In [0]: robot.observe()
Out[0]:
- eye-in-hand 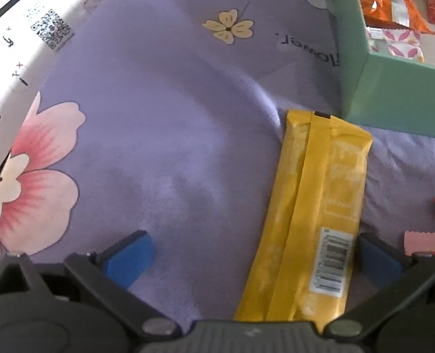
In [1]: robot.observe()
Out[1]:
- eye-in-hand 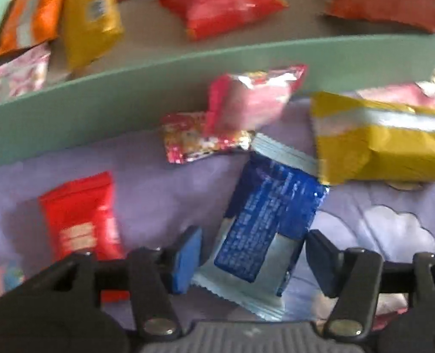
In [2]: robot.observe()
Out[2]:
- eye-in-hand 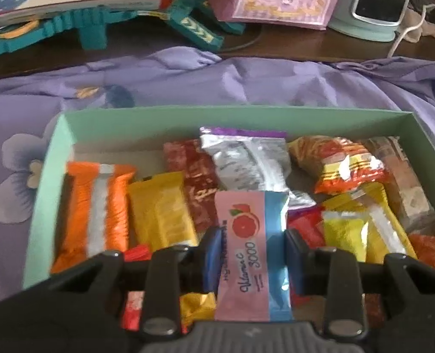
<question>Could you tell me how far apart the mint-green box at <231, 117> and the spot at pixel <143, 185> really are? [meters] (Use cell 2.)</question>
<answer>0.103 metres.</answer>
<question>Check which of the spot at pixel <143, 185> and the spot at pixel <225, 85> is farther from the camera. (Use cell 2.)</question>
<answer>The spot at pixel <225, 85>.</answer>
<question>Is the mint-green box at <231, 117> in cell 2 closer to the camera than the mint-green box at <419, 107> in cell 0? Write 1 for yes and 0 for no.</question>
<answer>0</answer>
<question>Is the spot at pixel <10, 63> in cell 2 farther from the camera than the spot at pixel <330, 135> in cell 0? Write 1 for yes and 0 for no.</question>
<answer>1</answer>
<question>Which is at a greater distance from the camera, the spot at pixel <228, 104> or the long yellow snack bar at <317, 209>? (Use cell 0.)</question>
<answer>The spot at pixel <228, 104>.</answer>
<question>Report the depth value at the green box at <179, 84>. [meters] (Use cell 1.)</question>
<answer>0.167 metres.</answer>
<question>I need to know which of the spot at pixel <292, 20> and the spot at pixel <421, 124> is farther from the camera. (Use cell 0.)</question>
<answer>The spot at pixel <292, 20>.</answer>
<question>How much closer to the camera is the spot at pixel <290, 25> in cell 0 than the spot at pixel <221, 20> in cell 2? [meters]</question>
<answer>0.200 metres.</answer>
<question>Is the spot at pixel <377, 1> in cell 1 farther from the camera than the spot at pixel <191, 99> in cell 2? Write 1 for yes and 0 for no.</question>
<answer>0</answer>
